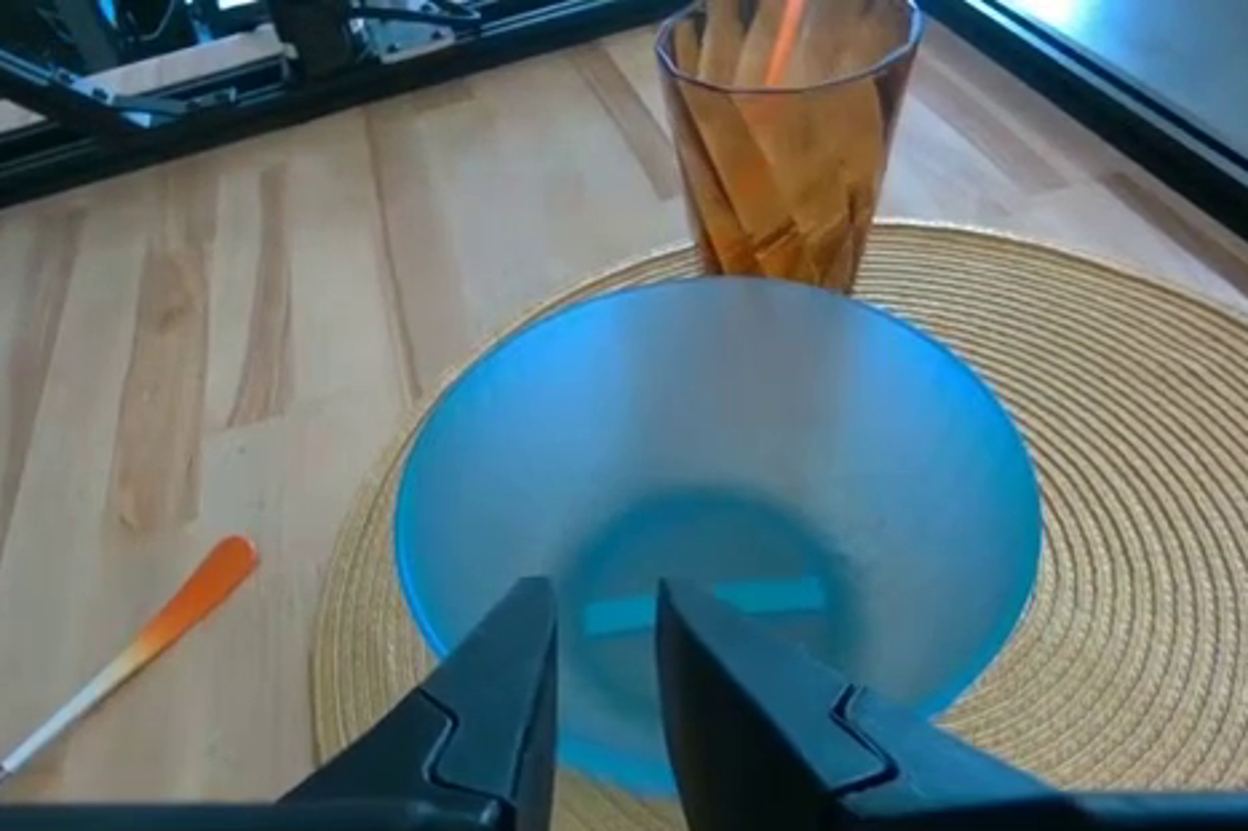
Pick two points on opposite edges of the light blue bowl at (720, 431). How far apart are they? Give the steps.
Real size ~ 16.9 cm
Opposite edges: (413, 612), (1013, 428)
Size in the image = sqrt((1013 - 413)**2 + (612 - 428)**2) = 628 px
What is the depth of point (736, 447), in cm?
31.4
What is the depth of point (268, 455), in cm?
37.6
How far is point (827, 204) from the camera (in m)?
0.313
